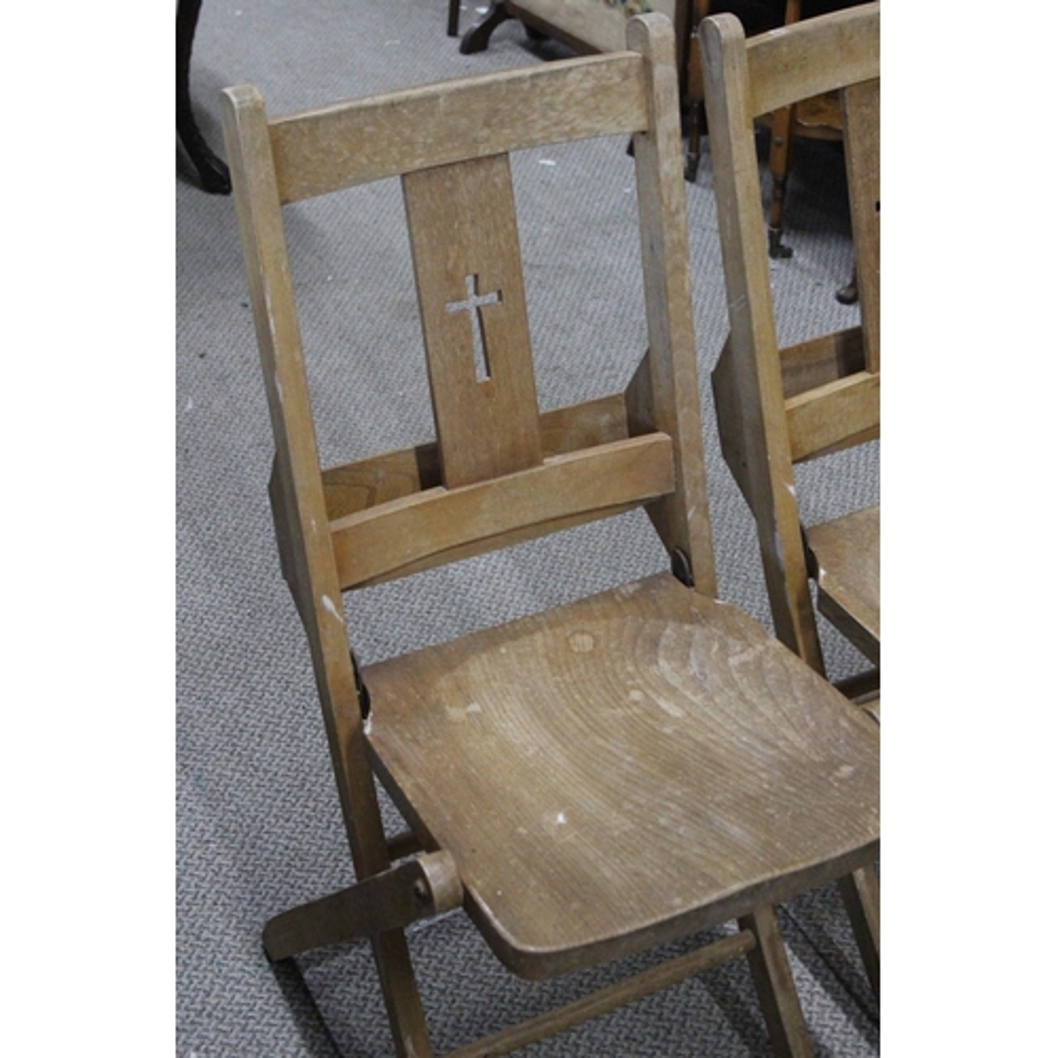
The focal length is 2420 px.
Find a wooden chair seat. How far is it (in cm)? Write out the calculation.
Pixel: (657, 756)
Edges: (377, 764), (877, 777)
Size in pixels = sqrt((877 - 377)^2 + (777 - 764)^2) = 500 px
Physical size: about 41.0 cm
Depth = focal length * physical size / size in pixels = 2420 * 41.0 / 500 = 198.4 cm
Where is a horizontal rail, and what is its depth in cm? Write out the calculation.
Pixel: (500, 511)
Edges: (335, 557), (669, 460)
Size in pixels = sqrt((669 - 335)^2 + (557 - 460)^2) = 348 px
Physical size: about 30.3 cm
Depth = focal length * physical size / size in pixels = 2420 * 30.3 / 348 = 210.7 cm
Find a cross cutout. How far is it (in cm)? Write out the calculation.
Pixel: (477, 322)
Edges: (470, 276), (483, 381)
Size in pixels = sqrt((483 - 470)^2 + (381 - 276)^2) = 106 px
Physical size: about 9.0 cm
Depth = focal length * physical size / size in pixels = 2420 * 9.0 / 106 = 205.5 cm
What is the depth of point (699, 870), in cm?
187.4
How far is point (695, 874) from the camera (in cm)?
186.9
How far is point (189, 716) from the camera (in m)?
2.768
